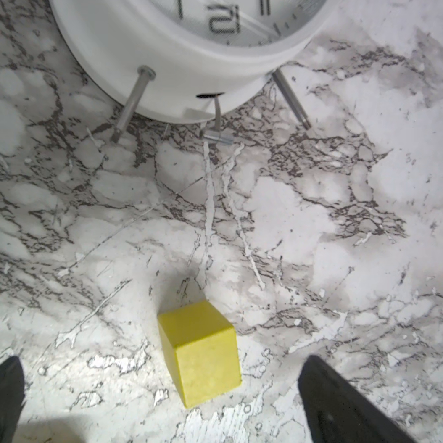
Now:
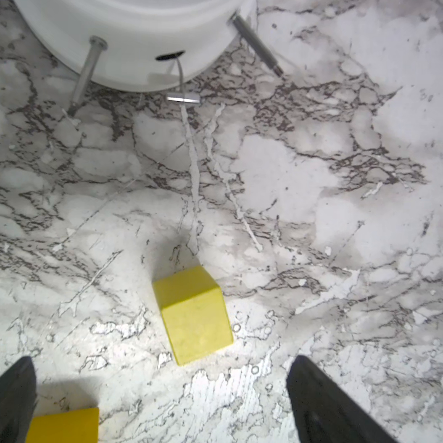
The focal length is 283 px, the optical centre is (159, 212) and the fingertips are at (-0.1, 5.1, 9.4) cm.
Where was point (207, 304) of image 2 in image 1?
[221, 344]
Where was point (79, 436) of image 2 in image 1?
out of view
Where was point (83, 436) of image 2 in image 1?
out of view
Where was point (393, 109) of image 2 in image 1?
[384, 167]
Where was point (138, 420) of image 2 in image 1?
out of view
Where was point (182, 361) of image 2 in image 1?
[190, 403]
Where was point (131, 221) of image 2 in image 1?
[143, 250]
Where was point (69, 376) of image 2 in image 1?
[58, 414]
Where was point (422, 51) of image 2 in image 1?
[410, 120]
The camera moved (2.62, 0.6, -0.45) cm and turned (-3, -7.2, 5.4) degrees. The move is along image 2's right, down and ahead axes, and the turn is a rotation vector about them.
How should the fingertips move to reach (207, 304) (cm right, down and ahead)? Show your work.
Match in image 1: (221, 344)
Lens distortion: small
Corrected for the turn = (221, 344) rotated by (3, 7.2, -5.4) degrees = (269, 323)
Parallax in x = 269 - 207 = 62 px
Pixels from centre = 269 - 159 = 110 px
Depth = (focal length * move right - pixels from centre * move ahead) / parallax = (283 * 2.62 - 110 * (-0.45)) / 62 = (741.46 - (-49.5)) / 62 = 790.96 / 62 = 12.8 cm
Right of the camera ~ 2.1 cm
Down from the camera ~ 3.8 cm
From the fingertips = (right, down, depth) - fingertips = (2.1, 3.8, 12.8) - (-0.1, 5.1, 9.4) = (2.2, -1.3, 3.4) cm
If I closed now, would that point be between the fingertips? no
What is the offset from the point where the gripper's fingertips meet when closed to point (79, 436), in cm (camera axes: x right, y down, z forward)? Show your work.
Match in image 1: out of view, so can't triangulate
Estimated depth ~ 14.3 cm
Right of the camera ~ -4.1 cm
Down from the camera ~ 10.6 cm
From the fingertips = (right, down, depth) - fingertips = (-4.1, 10.6, 14.3) - (-0.1, 5.1, 9.4) = (-4.0, 5.5, 4.9) cm
If I closed now, would that point be between the fingertips? no
